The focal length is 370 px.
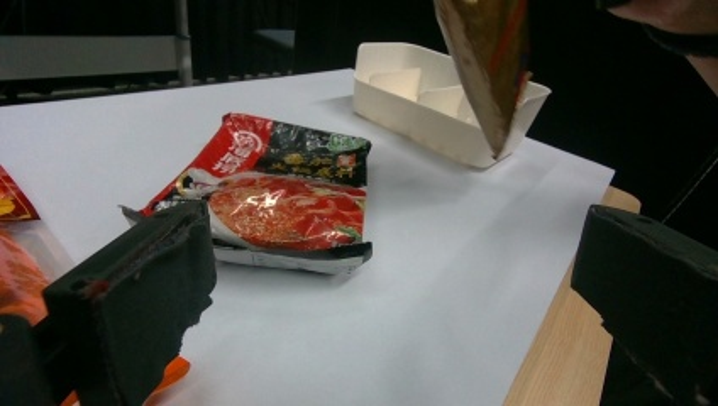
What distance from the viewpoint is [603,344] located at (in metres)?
0.241

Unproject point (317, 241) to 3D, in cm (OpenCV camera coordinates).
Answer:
(-2.6, 2.3, 22.6)

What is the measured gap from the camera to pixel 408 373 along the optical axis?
19.9cm

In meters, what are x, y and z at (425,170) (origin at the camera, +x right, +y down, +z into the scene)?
(0.075, -0.038, 0.417)

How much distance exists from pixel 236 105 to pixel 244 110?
0.76 inches

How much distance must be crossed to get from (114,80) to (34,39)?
24.48 inches

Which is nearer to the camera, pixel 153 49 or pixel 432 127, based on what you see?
pixel 432 127

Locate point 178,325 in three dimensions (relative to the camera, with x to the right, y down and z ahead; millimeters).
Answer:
(-36, 25, 74)

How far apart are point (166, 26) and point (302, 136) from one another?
1.999 m

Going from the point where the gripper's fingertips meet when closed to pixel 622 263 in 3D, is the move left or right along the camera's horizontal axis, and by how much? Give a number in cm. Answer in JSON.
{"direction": "right", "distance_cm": 4.0}

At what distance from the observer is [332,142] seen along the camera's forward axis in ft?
1.228

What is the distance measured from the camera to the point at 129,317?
0.060m

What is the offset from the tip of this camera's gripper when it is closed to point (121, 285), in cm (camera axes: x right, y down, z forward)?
(-4.7, 0.5, -5.6)

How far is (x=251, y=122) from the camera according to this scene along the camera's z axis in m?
0.364

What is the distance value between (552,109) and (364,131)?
0.442 m

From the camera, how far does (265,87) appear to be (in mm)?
556

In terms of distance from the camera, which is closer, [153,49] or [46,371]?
[46,371]

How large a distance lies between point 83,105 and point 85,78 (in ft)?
6.021

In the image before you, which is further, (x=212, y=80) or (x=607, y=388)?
(x=212, y=80)

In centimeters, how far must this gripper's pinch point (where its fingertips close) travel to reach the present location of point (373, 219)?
20.1

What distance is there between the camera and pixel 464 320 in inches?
9.35

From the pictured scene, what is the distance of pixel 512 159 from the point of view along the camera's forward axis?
491mm

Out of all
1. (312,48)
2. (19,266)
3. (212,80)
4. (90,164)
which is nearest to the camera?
(19,266)

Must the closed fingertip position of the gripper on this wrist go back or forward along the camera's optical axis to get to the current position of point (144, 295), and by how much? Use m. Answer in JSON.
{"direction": "back", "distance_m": 0.051}

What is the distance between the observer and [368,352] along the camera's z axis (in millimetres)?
204

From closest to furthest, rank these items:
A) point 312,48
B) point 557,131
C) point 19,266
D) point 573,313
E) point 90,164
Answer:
point 19,266 → point 573,313 → point 90,164 → point 557,131 → point 312,48

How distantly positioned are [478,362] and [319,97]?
45.2 centimetres
